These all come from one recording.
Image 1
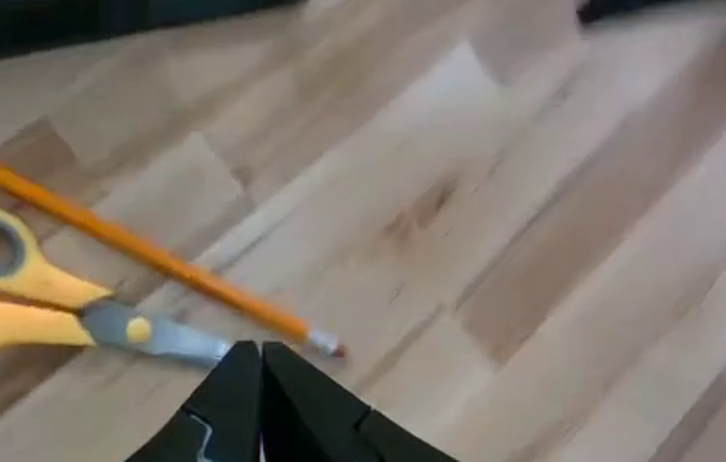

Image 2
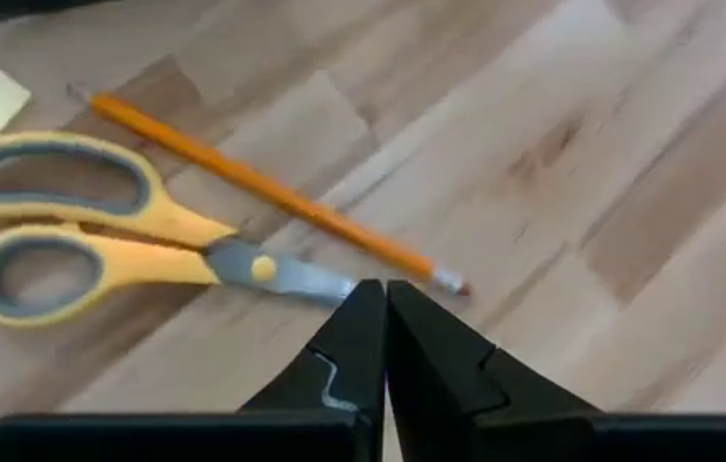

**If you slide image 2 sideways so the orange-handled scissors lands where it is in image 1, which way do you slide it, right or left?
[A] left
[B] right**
[A] left

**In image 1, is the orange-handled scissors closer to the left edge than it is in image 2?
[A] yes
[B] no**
[A] yes

